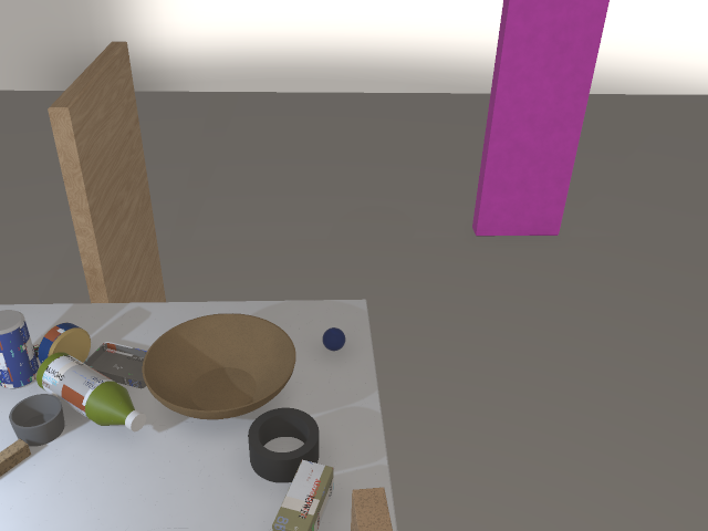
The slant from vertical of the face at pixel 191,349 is 49 deg.
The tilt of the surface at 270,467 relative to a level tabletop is 90 deg.
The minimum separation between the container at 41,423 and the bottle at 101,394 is 0.3 inches.
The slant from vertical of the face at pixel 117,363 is 90 deg.
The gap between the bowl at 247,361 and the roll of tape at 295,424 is 0.5 inches.
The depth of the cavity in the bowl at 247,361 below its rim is 2.7 inches.
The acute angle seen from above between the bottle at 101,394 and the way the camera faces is 57 deg.
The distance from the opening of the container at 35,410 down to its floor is 1.5 inches.
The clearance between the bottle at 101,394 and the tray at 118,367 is 0.5 inches.
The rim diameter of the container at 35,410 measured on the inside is 2.7 inches.
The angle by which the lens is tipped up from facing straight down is 58 deg.
